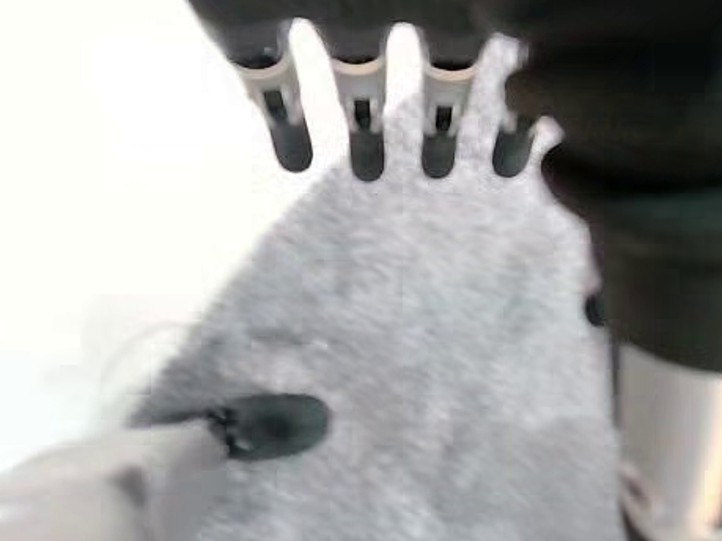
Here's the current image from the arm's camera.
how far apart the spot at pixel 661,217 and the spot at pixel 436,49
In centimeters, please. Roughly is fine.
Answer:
8 cm
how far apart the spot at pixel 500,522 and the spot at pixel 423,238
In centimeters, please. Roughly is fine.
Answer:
37 cm
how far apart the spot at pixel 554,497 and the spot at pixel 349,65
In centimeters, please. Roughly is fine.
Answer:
62 cm
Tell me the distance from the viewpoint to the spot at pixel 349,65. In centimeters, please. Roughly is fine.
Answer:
The spot at pixel 349,65 sits about 13 cm away.
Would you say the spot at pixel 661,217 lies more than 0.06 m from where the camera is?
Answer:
no
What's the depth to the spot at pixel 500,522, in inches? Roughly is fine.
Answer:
Looks like 22 in.
